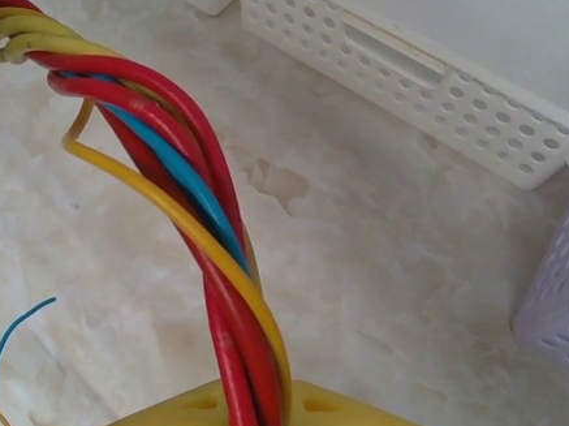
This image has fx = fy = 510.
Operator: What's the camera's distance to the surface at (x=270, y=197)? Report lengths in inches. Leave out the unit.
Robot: 12.7
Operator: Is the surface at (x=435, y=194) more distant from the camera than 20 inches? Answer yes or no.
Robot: No
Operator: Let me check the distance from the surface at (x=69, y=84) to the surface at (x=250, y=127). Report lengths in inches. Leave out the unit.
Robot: 10.8
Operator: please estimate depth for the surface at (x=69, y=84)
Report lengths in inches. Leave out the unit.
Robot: 2.9
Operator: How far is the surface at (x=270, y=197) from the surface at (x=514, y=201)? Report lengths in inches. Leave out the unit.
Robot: 6.2
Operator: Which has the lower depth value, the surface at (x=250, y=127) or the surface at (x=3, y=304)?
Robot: surface at (x=3, y=304)
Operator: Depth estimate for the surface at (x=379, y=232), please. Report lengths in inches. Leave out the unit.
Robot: 12.5
